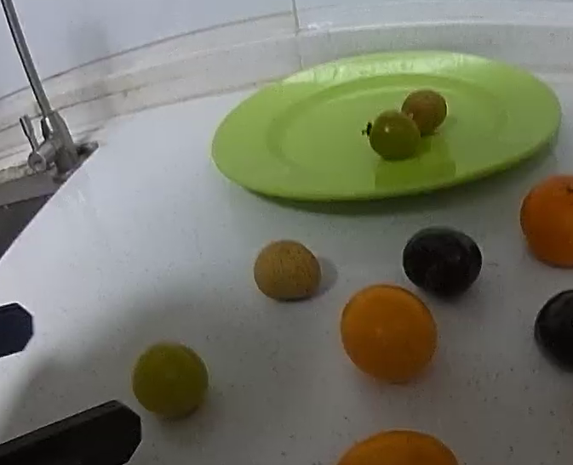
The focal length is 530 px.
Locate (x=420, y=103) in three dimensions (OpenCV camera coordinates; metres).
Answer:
(0.075, -0.078, 0.298)

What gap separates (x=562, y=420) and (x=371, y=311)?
7.4 cm

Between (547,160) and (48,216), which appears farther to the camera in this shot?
(48,216)

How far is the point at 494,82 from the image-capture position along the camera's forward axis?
34.2 cm

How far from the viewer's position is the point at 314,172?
0.297 metres

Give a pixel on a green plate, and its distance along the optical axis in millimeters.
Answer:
[308, 158], 316 millimeters

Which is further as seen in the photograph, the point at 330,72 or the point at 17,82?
the point at 17,82

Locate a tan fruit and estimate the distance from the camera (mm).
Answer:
[288, 269], 212 mm

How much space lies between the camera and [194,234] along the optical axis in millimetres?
290

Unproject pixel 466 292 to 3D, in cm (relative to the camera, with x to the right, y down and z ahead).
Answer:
(7.3, 2.4, 20.3)

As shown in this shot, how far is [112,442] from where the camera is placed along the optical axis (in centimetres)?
12.6

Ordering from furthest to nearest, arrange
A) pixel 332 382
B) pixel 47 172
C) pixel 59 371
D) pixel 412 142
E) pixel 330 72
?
pixel 47 172
pixel 330 72
pixel 412 142
pixel 59 371
pixel 332 382

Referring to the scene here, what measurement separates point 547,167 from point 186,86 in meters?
0.343

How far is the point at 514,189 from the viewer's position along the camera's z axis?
0.838 feet

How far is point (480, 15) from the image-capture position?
15.30 inches

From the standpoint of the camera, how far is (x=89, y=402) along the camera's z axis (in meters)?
0.208

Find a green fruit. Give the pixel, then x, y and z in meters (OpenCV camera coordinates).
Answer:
(170, 377), at (-0.042, 0.049, 0.178)

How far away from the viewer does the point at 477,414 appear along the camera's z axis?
0.156 m

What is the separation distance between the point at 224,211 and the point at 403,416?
17.3cm
